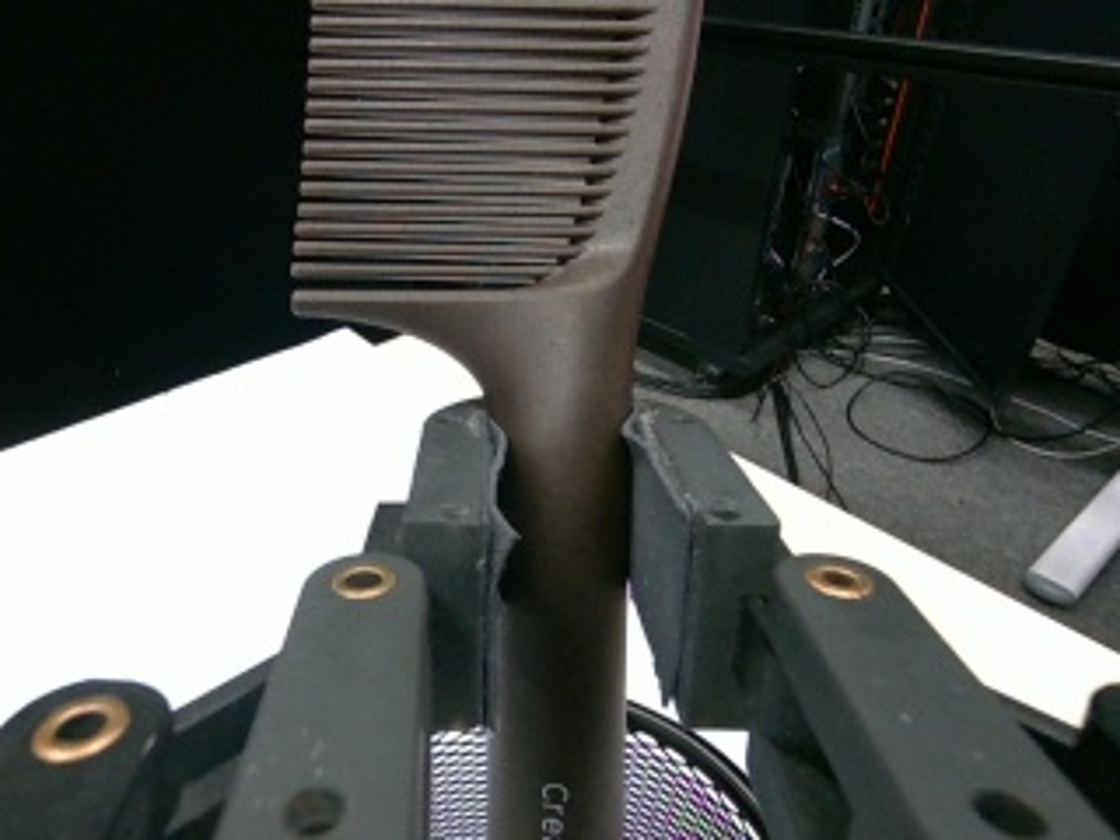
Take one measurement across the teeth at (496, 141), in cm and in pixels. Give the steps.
Actual size ≈ 4.0 cm
Opposite edges: (308, 137), (619, 144)
Size in pixels = √((619 − 308)² + (144 − 137)²) = 311 px
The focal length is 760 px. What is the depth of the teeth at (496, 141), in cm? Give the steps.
Depth = focal length × actual size / size in pixels = 760 × 4.0 / 311 = 9.8 cm
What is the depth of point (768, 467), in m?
1.418
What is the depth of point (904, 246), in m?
1.725
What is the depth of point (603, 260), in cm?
9.7
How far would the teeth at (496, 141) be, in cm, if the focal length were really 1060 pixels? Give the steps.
Depth = focal length × actual size / size in pixels = 1060 × 4.0 / 311 = 13.6 cm
